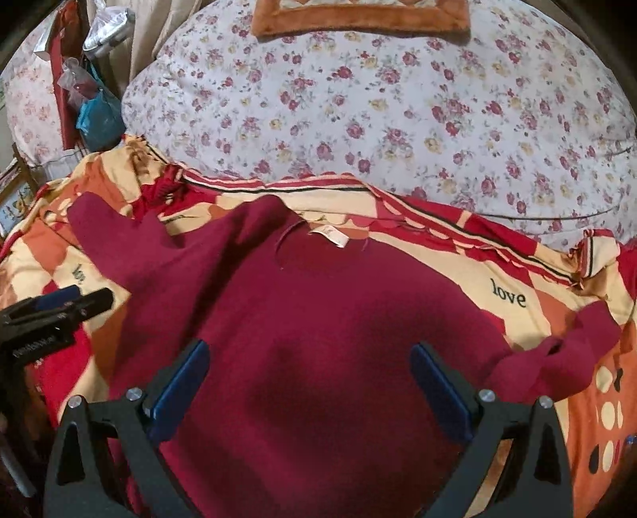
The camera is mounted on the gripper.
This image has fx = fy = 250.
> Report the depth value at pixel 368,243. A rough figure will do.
27cm
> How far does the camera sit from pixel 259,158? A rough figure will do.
39cm
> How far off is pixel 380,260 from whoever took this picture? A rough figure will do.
25cm
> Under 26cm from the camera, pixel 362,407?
Yes
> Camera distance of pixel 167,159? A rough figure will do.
46cm
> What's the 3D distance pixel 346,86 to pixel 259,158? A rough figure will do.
19cm
